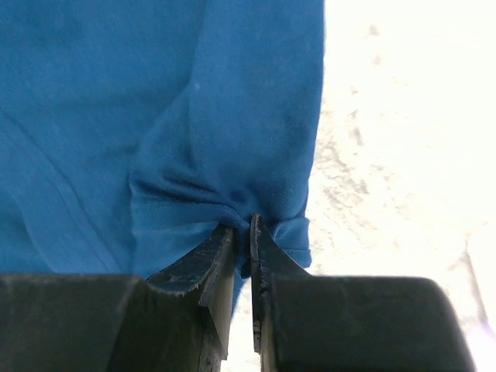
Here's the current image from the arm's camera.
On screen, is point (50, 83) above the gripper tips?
yes
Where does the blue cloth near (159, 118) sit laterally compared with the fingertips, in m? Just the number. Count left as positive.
0.041
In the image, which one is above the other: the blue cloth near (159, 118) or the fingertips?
the blue cloth near (159, 118)
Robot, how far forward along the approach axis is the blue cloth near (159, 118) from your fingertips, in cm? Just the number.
3.7
